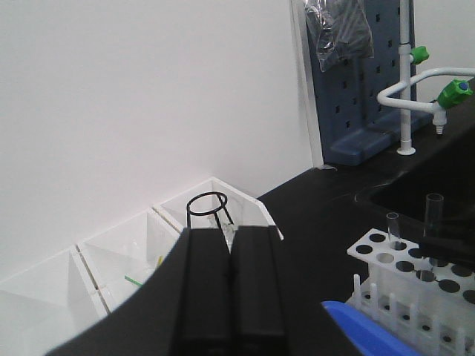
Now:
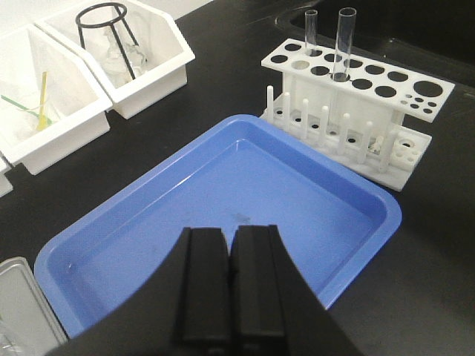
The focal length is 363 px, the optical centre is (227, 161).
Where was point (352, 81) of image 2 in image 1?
[439, 282]
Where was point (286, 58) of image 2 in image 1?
[370, 249]
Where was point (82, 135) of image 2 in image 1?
hidden
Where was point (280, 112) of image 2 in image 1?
[368, 297]
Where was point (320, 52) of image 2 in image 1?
[405, 245]
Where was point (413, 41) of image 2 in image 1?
out of view
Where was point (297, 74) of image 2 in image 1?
[383, 267]
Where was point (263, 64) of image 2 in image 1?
[348, 252]
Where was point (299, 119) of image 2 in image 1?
[388, 307]
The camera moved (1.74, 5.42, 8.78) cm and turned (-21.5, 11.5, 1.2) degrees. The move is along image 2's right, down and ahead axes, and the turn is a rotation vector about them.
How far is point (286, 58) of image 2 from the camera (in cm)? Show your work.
In image 1: (370, 249)
Lens distortion: small
With the camera's turn undone = (370, 249) rotated by (21.5, -11.5, -1.2) degrees = (289, 107)
Shift in y = 107 − 58 = 49 px
Pixels from centre = 107 − 161 = -54 px
Depth = (focal length × move down − pixels from centre × move ahead) / shift = (363 × 5.42 − (-54) × 8.78) / 49 = (1967.46 − (-474.12)) / 49 = 2441.58 / 49 = 49.8 cm
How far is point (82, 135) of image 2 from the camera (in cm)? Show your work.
In image 1: hidden, so can't triangulate
Depth ≈ 54.9 cm
